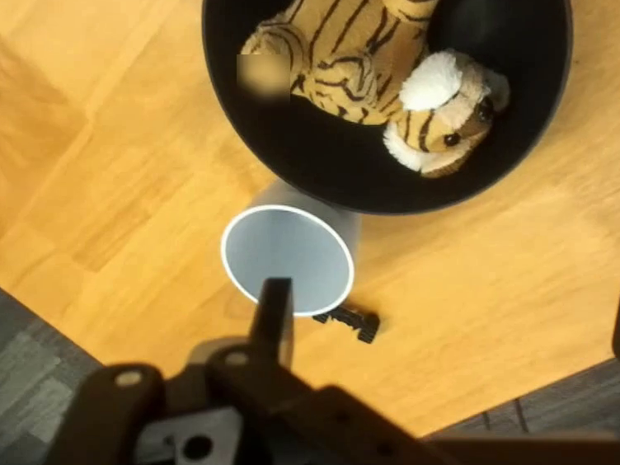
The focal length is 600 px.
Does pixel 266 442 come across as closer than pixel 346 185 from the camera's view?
Yes

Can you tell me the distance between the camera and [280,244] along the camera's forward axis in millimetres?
368

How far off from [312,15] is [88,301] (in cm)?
36.0

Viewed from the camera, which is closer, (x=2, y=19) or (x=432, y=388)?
(x=2, y=19)

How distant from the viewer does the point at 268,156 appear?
32.7 cm

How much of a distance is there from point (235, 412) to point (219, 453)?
0.043 ft

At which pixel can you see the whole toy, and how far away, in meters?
[337,44], 0.288 meters

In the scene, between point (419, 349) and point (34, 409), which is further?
point (34, 409)

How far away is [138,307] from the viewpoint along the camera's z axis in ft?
1.739

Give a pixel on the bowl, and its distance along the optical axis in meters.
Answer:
(403, 193), 0.327 meters

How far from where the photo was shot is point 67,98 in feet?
1.389

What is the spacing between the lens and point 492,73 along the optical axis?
0.312 metres

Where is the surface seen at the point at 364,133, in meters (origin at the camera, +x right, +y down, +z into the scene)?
(0.032, -0.058, 0.352)

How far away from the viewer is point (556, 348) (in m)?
0.430

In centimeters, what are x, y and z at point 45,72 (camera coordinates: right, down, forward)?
(-17.7, -10.7, 41.6)

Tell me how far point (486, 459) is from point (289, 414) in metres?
0.030

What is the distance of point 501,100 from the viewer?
309mm

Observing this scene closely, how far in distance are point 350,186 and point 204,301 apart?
21.8 cm

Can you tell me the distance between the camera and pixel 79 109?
42.6cm
